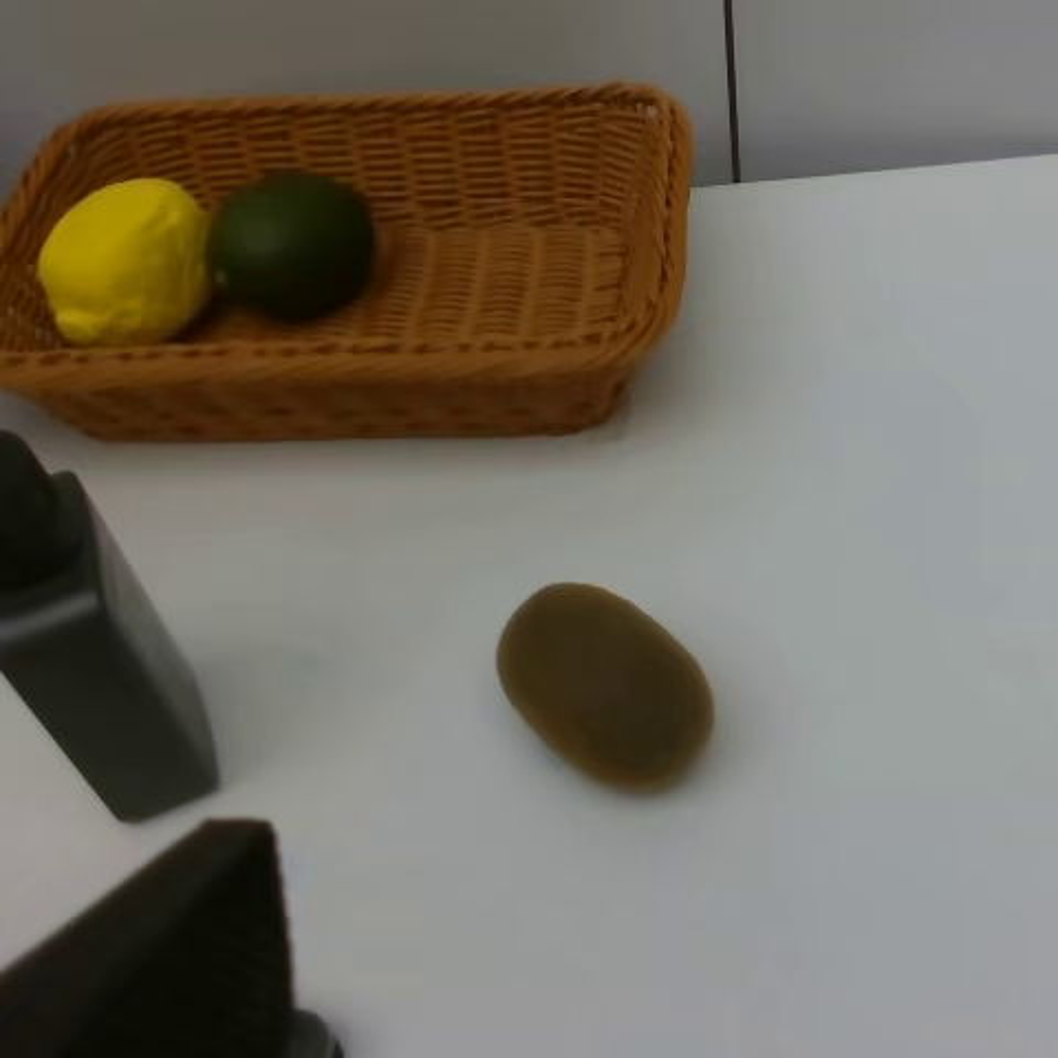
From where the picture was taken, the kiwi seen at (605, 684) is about 425 mm away.
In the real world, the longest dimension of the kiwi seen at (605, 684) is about 82 mm.
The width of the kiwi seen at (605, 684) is 54 mm.
